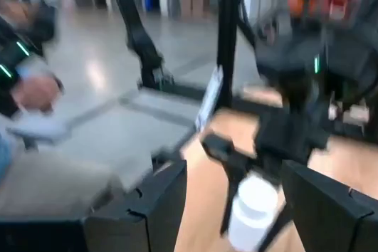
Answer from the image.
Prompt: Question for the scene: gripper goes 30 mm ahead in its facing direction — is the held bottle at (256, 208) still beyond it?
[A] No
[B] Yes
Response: [B] Yes

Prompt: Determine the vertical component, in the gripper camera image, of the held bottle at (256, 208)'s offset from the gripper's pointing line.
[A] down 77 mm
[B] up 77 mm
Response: [A] down 77 mm

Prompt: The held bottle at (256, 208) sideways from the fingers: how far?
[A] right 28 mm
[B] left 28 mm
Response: [A] right 28 mm

